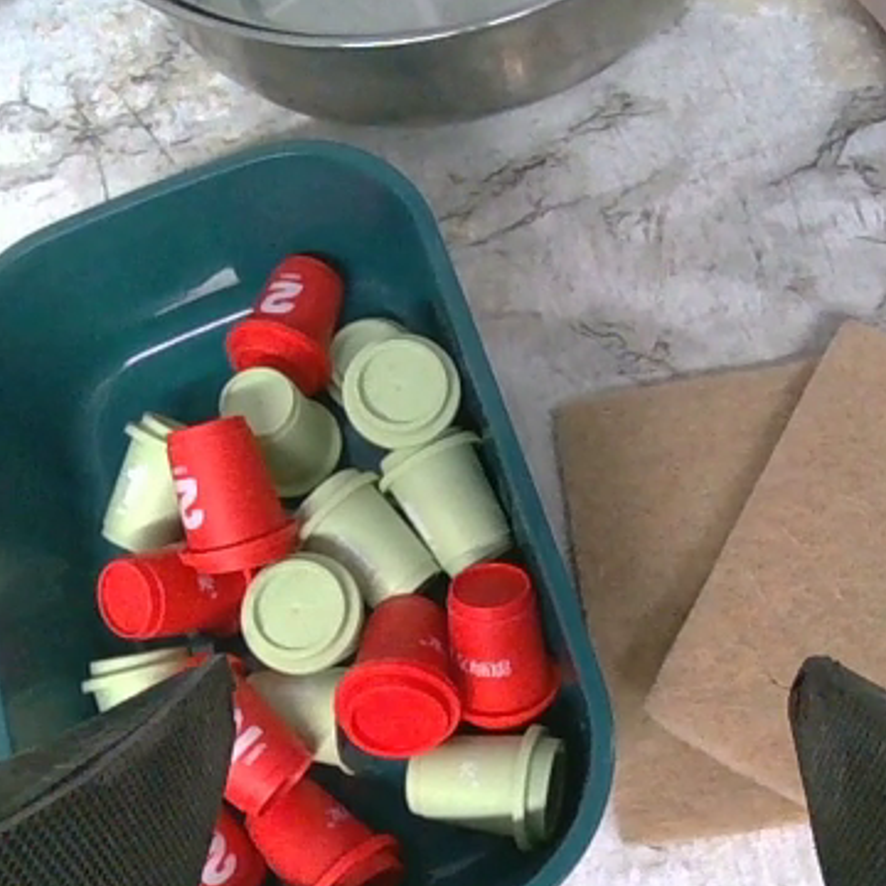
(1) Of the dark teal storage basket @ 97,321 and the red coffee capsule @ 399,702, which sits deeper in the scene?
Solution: The dark teal storage basket.
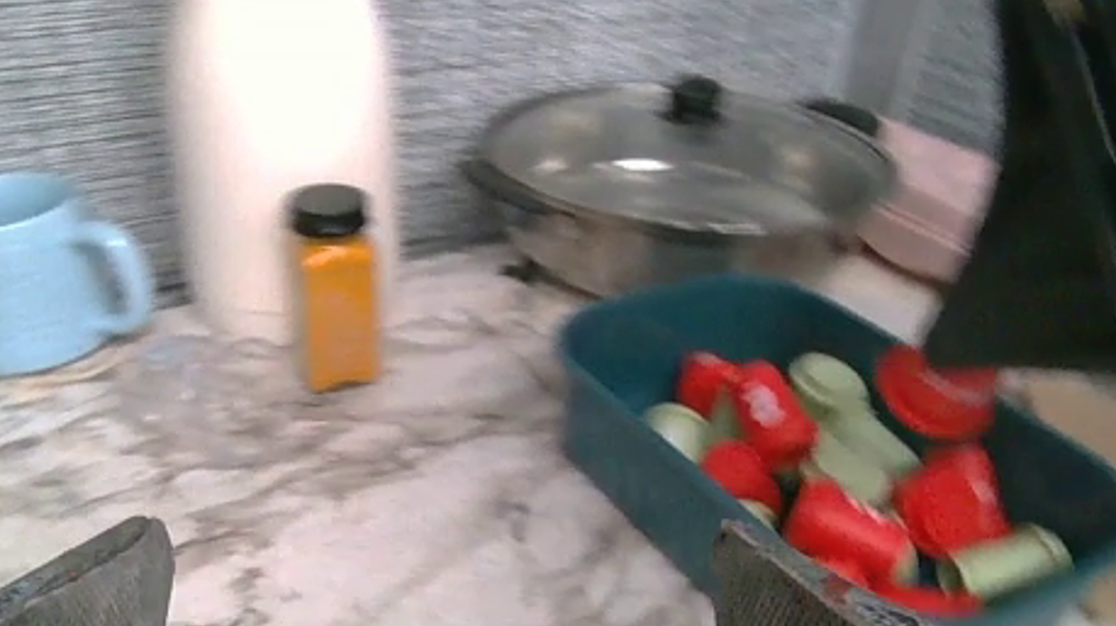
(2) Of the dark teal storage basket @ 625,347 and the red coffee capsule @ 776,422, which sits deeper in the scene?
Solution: The dark teal storage basket.
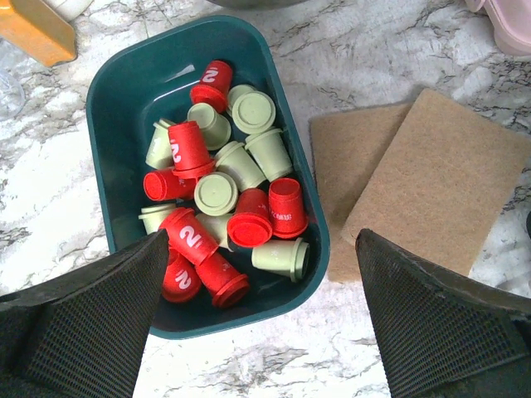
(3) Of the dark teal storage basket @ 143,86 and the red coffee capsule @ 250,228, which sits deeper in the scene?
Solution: The dark teal storage basket.
